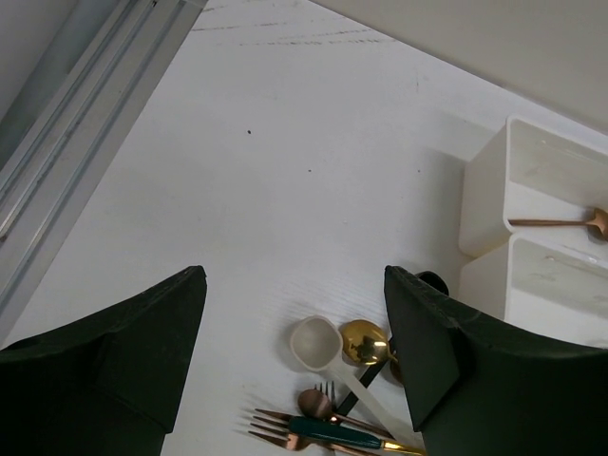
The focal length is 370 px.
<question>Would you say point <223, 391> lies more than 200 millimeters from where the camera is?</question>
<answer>yes</answer>
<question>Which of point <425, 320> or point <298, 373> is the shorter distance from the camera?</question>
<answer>point <425, 320></answer>
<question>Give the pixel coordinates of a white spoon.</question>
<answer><315, 343></answer>
